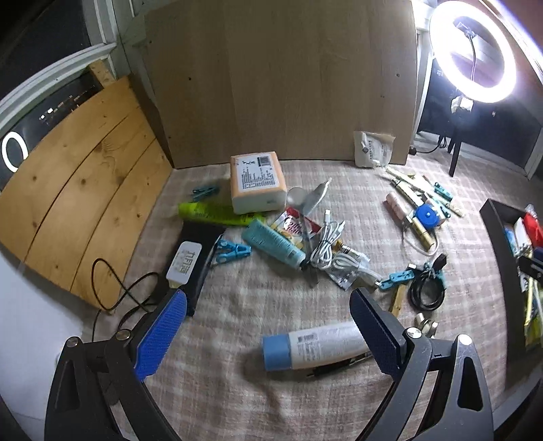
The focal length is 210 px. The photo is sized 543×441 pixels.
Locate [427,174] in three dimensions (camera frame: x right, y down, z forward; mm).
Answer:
(375, -132, 373)

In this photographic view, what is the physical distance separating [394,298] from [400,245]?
0.311ft

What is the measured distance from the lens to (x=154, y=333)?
0.233ft

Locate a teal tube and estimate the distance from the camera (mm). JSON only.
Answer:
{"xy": [275, 244], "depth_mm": 288}

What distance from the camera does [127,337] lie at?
0.203 feet

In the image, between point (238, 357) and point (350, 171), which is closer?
point (238, 357)

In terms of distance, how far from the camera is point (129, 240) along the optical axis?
317mm

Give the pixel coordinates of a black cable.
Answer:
(428, 291)

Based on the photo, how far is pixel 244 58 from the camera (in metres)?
0.28

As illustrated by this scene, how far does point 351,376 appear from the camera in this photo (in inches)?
7.39

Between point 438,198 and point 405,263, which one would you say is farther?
point 438,198

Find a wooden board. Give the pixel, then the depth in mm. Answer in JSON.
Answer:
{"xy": [278, 81], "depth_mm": 313}

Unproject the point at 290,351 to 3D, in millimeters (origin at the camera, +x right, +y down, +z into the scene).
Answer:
(23, 128, 192)

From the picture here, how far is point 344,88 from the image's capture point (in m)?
0.31

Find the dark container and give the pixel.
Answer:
[502,257]

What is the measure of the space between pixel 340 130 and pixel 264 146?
16.1 cm

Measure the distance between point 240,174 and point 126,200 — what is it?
21.9 cm

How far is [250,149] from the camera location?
1.359 ft

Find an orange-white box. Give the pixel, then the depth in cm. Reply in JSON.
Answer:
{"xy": [256, 181], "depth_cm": 31.6}

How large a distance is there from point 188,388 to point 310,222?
0.973ft

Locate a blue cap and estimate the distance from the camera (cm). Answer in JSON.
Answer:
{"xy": [277, 352], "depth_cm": 19.4}

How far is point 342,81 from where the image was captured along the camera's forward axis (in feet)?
0.98

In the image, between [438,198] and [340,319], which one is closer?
[340,319]
